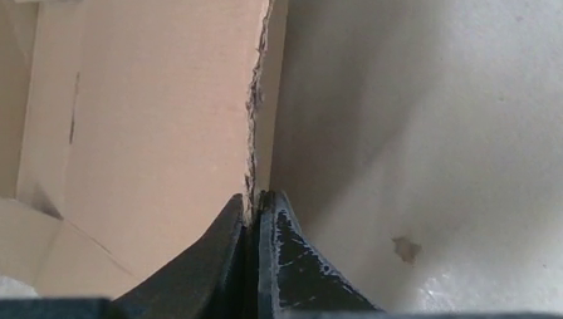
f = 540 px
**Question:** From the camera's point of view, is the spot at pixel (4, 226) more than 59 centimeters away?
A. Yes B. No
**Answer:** B

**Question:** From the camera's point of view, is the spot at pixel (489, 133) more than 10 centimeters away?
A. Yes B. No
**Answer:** A

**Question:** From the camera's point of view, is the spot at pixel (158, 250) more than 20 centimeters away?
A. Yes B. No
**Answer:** A

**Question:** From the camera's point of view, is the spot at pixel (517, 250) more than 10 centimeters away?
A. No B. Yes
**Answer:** B

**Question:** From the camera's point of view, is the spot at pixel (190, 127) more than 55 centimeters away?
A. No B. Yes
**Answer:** A

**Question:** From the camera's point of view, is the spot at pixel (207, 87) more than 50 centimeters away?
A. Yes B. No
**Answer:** B

